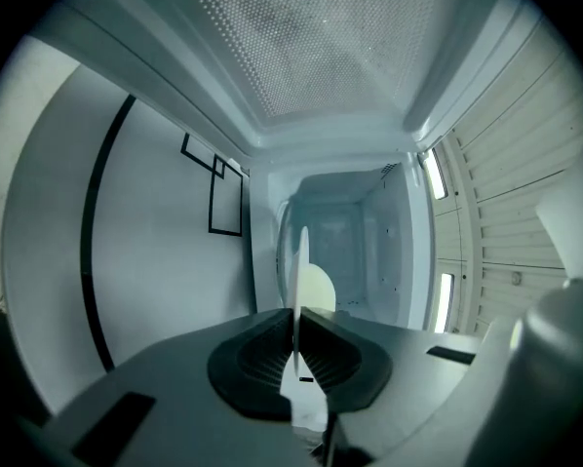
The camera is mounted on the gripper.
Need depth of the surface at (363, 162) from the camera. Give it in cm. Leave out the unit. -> 16
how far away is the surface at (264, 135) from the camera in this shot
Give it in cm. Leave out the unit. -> 13
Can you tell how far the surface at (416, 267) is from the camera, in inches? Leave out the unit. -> 5
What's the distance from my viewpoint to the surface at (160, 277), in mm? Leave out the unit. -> 90
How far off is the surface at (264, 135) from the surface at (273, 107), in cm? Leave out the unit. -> 3
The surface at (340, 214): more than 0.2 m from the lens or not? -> yep
